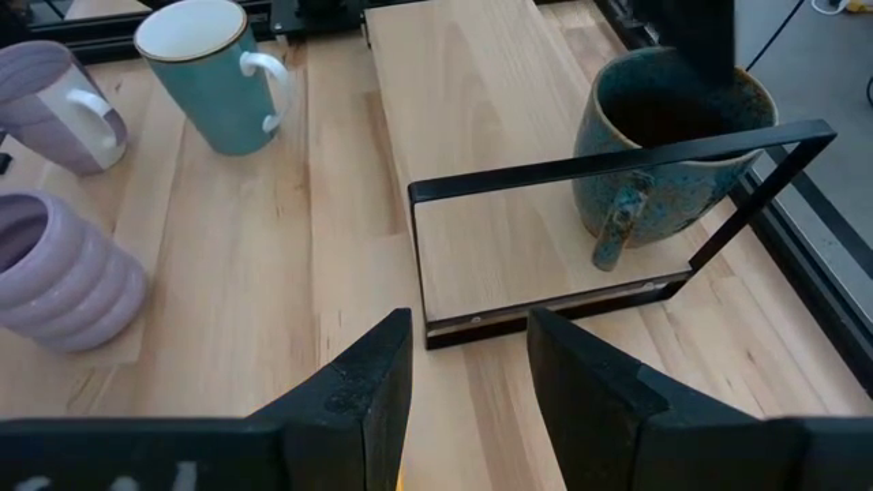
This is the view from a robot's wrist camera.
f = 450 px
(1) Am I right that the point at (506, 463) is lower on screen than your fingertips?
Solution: Yes.
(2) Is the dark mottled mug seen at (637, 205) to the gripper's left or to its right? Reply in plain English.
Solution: The lateral correction needed for the dark mottled mug seen at (637, 205) is to the right.
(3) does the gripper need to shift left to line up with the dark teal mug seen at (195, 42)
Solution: Yes.
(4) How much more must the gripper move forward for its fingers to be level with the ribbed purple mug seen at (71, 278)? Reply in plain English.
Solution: The fingertips would come level with the ribbed purple mug seen at (71, 278) after a forward move of 17.4 cm.
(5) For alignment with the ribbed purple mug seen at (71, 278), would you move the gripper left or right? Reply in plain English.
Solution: The ribbed purple mug seen at (71, 278) is positioned to the gripper's left.
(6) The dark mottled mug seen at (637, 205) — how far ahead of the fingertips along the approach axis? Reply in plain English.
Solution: Counting only the direction the gripper points, the dark mottled mug seen at (637, 205) is ahead of the jaw tips by 12.7 cm.
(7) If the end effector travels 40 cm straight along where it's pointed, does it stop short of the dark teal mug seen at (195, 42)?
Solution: No.
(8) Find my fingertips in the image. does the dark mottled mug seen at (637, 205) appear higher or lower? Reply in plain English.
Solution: In the image, the dark mottled mug seen at (637, 205) appears higher than the fingertips.
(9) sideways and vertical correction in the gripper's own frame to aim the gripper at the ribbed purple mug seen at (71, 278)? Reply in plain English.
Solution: The alignment correction needed for the ribbed purple mug seen at (71, 278) in the tool frame is 25.6 cm left and 6.8 cm down.
